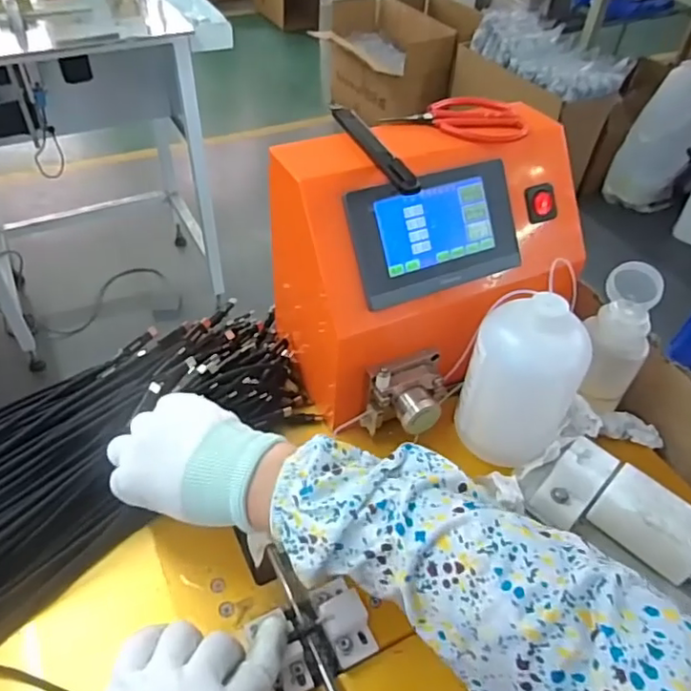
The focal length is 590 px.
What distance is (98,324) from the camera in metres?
1.605

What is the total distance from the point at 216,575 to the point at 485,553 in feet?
0.668

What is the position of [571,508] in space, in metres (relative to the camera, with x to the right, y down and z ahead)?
(0.163, 0.117, 0.425)

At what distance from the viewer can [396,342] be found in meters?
0.448

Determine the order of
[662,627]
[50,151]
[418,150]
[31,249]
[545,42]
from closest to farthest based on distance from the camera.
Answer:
1. [662,627]
2. [418,150]
3. [50,151]
4. [31,249]
5. [545,42]

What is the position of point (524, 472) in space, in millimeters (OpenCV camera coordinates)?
(140, 100, 462)

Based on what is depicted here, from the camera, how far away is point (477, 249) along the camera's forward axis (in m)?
0.453

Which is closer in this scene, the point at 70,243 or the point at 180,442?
the point at 180,442

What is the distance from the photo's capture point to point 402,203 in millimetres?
424

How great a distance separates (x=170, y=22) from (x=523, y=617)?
1.397 meters

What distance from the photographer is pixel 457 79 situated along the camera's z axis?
2141 millimetres

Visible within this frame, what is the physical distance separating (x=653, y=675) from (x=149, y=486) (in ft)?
0.883

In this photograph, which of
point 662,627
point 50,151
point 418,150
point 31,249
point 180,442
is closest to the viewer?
point 662,627

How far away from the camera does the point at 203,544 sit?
416 millimetres

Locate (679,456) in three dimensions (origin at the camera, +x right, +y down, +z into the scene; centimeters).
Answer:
(28.2, 9.4, 49.8)

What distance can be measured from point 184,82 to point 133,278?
0.749 m

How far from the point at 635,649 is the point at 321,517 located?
0.155 meters

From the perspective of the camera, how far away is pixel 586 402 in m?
0.496

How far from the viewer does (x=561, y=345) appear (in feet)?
1.350

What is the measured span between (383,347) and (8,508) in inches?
10.97

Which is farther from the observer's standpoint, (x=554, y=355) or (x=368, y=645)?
(x=554, y=355)

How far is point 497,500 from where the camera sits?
1.360 feet

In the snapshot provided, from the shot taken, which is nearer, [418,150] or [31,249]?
[418,150]
